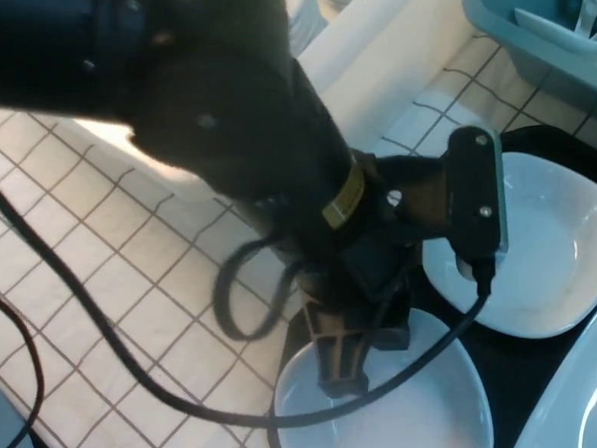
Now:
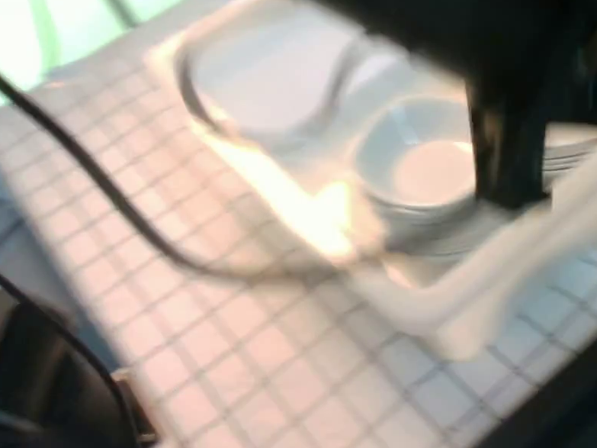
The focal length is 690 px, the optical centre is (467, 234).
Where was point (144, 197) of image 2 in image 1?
out of view
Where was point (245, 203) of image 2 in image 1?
hidden
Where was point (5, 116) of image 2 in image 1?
out of view
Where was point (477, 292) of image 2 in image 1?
hidden
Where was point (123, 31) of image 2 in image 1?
out of view
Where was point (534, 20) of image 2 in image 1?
moved
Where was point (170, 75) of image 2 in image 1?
out of view
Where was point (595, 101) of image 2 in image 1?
moved
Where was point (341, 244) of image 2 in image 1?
hidden
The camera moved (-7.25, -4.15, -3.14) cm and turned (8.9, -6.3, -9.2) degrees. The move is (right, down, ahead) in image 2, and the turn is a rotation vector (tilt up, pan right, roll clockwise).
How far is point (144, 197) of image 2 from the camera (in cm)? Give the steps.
Same point in image 1: out of view, so can't triangulate
Depth ≈ 71.6 cm
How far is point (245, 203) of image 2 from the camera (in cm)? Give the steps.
Same point in image 1: hidden, so can't triangulate
Depth ≈ 68.9 cm
